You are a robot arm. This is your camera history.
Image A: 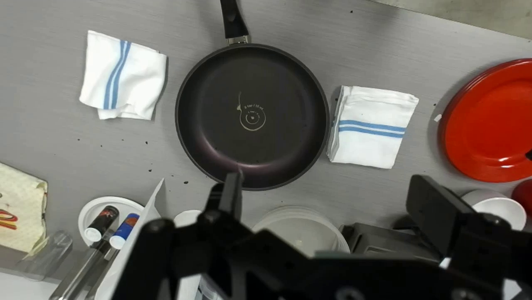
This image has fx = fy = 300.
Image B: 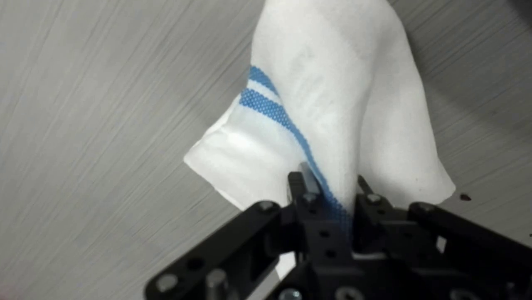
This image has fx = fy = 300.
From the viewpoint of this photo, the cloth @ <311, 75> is 13.1 cm away.
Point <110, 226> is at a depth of 30.3 cm.
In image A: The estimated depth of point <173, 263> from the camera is 10.0 cm.
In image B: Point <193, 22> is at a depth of 18.7 cm.
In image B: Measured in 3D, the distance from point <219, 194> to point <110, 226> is 13.0 cm.
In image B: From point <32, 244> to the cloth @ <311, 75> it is 38.1 cm.
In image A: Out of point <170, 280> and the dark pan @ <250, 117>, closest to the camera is point <170, 280>.
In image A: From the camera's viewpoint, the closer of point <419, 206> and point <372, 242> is point <419, 206>.
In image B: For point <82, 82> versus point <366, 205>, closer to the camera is point <366, 205>.
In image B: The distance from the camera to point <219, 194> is 25.7 cm.
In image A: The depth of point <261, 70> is 60.4 cm.
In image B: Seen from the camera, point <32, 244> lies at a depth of 34.4 cm.
